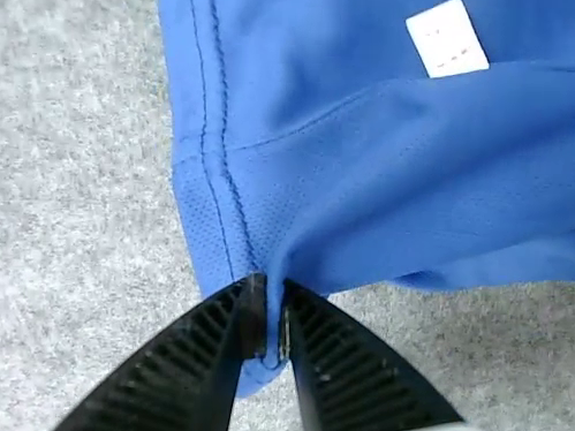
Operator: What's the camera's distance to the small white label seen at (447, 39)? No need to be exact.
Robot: 16 cm
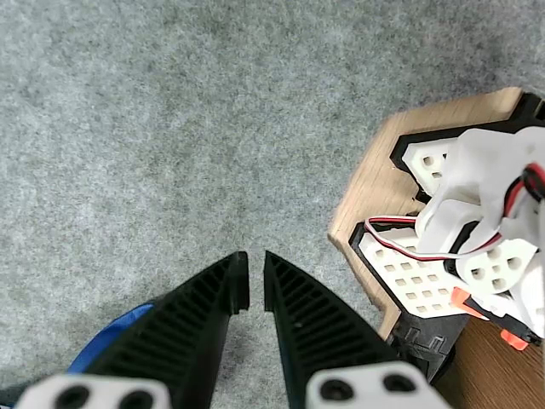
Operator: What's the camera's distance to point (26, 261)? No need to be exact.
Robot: 24 cm
